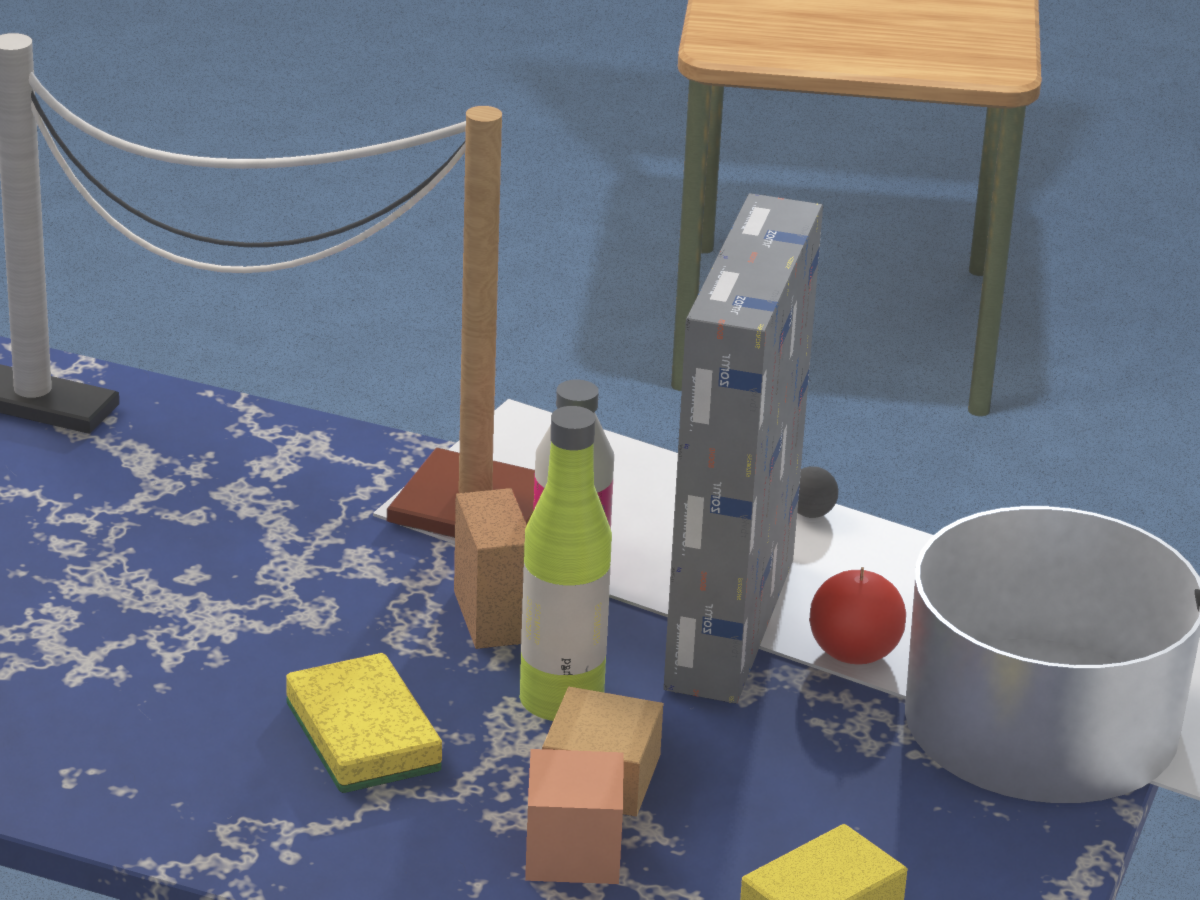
Could you estimate how far pixel 976,590 is from the camera? Measure in metres. A rough figure will do. Roughly 2.3 metres.
distance from camera to the sponge located at 363,722? Measure in metres. A rough figure will do. That's 2.2 metres.
Okay, the box located at 490,566 versus pixel 394,346: which one's closer to the camera? It looks like the box located at 490,566 is nearer.
Which one is closer up, pixel 1114,513 or pixel 529,706? I'd say pixel 529,706.
what's the real distance the box located at 490,566 to the ball located at 816,492
Measure in metres. A rough figure will do. The distance is about 0.3 metres.
